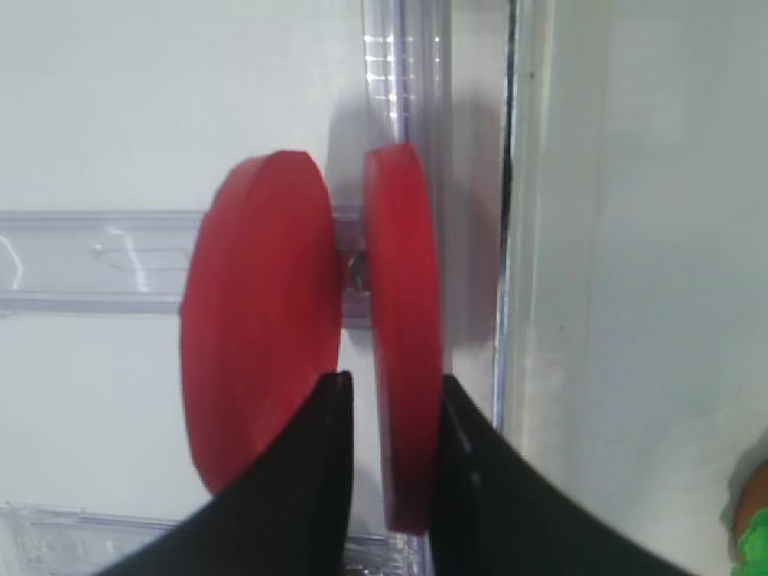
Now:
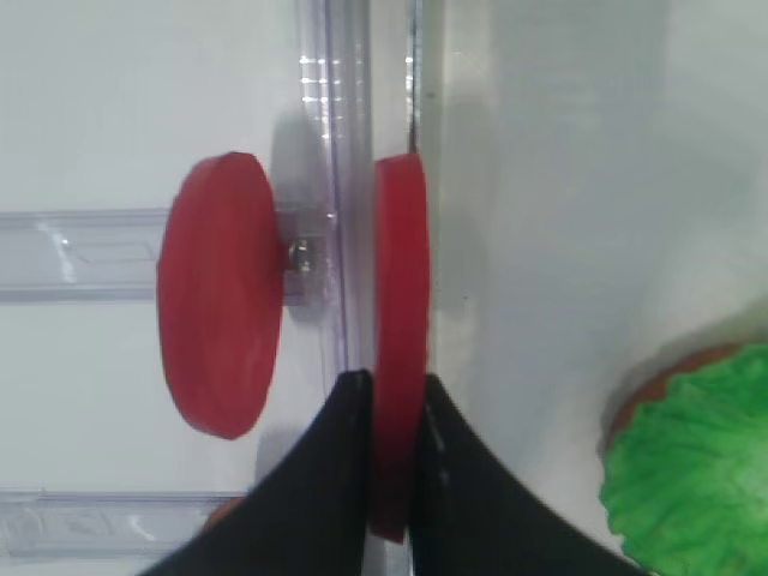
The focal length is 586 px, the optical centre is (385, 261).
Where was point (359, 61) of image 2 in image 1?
[438, 37]
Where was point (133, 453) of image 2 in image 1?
[175, 479]
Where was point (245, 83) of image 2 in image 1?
[298, 62]
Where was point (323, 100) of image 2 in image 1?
[391, 78]
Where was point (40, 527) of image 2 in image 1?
[79, 549]
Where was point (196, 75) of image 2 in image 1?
[240, 53]
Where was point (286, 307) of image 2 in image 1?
[345, 331]
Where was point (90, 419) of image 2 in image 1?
[129, 441]
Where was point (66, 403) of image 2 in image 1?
[104, 423]
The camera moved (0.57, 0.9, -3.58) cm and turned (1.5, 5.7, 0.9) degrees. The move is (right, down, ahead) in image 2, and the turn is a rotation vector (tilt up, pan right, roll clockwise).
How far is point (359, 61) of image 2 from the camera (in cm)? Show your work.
Same point in image 1: (438, 37)
Lens distortion: small
Without the rotation = (438, 37) rotated by (-1.5, -5.7, -0.9) degrees = (376, 55)
Disparity in x = 376 − 359 = 17 px
Pixels from centre = 376 − 385 = -9 px
Depth = (focal length × move right − pixels from centre × move ahead) / disparity = (586 × 0.57 − (-9) × (-3.58)) / 17 = (334.02 − 32.22) / 17 = 301.8 / 17 = 17.8 cm
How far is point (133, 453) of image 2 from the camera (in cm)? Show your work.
Same point in image 1: (175, 479)
Lens distortion: small
Without the rotation = (175, 479) rotated by (-1.5, -5.7, -0.9) degrees = (108, 510)
Disparity in y = 510 − 453 = 57 px
Pixels from centre = 510 − 261 = 249 px
Depth = (focal length × move down − pixels from centre × move ahead) / disparity = (586 × 0.9 − 249 × (-3.58)) / 57 = (527.4 − (-891.42)) / 57 = 1418.82 / 57 = 24.9 cm
